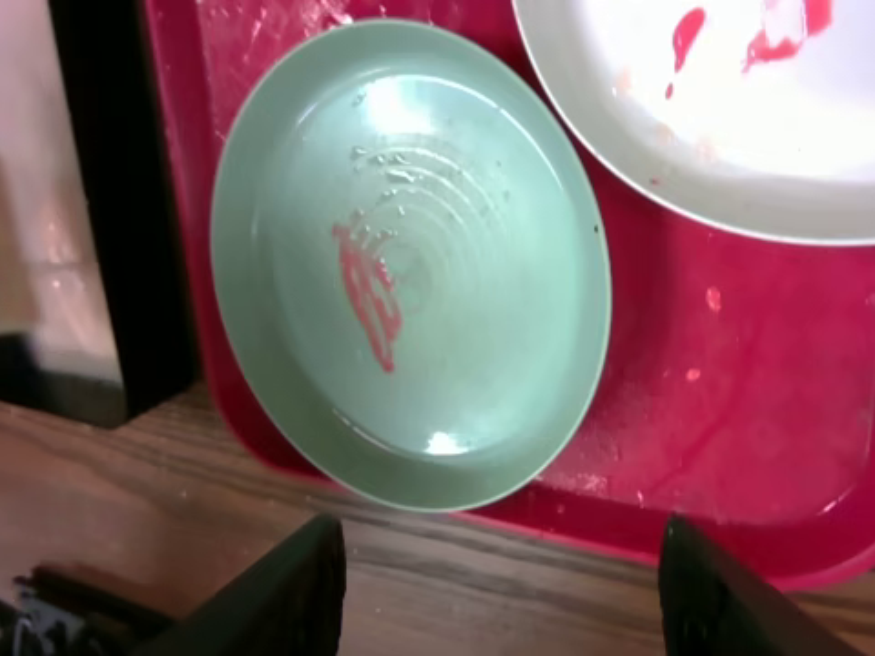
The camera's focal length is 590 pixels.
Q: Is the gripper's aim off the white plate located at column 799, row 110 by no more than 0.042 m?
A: No
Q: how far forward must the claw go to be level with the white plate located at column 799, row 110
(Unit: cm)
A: 10.1 cm
